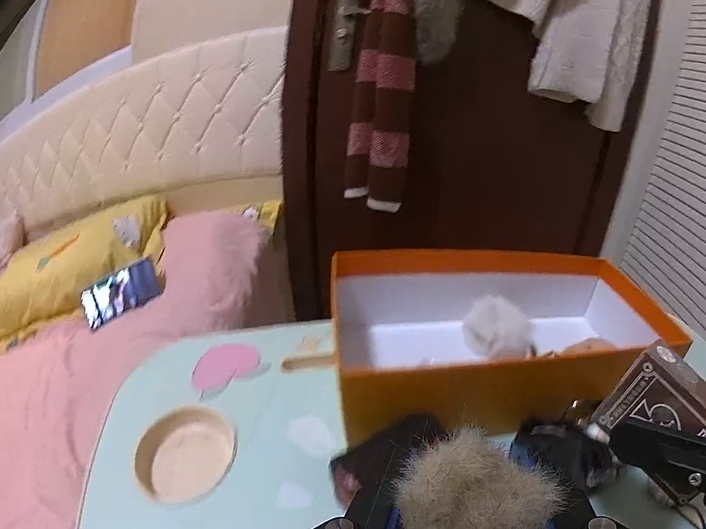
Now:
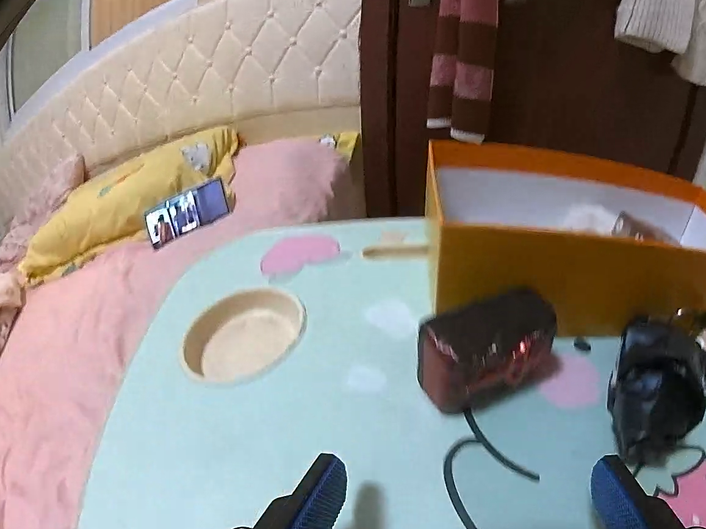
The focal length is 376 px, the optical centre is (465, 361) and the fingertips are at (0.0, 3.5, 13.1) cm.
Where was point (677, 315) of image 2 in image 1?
[572, 407]
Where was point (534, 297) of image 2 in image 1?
[431, 423]
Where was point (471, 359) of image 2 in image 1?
[377, 489]
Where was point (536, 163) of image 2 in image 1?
[437, 264]
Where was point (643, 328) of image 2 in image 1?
[528, 440]
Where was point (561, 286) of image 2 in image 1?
[456, 406]
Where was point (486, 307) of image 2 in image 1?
[388, 437]
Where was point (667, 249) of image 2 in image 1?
[556, 359]
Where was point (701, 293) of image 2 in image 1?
[596, 384]
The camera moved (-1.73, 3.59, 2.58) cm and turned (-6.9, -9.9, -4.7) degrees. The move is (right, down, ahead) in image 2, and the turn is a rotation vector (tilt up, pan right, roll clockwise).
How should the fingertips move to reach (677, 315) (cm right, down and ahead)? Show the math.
In image 1: (572, 407)
Lens distortion: too large to triangulate
Depth by eye ≈ 19.4 cm
Right of the camera ≈ 12.4 cm
Down from the camera ≈ -2.7 cm
From the fingertips = (right, down, depth) - fingertips = (12.4, -2.7, 19.4) - (0.0, 3.5, 13.1) = (12.4, -6.2, 6.3) cm
Between the fingers? no
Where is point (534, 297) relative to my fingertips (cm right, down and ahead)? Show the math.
In image 1: (431, 423)
Lens distortion: small
With the camera's turn undone = (431, 423) rotated by (6.9, 9.9, 4.7) degrees = (493, 377)
Disparity in y = 377 - 297 = 80 px
Pixels from centre = 377 - 361 = 16 px
Depth = (focal length * move down - pixels from centre * move ahead) / disparity = (376 * 3.59 - 16 * 2.58) / 80 = (1349.84 - 41.28) / 80 = 1308.56 / 80 = 16.4 cm
Right of the camera = (x - centre x) * depth / focal length = (534 - 465) * 16.4 / 376 = 3.0 cm
Down from the camera = (y - centre y) * depth / focal length = (297 - 361) * 16.4 / 376 = -2.8 cm
From the fingertips = (right, down, depth) - fingertips = (3.0, -2.8, 16.4) - (0.0, 3.5, 13.1) = (3.0, -6.3, 3.3) cm
Between the fingers? no
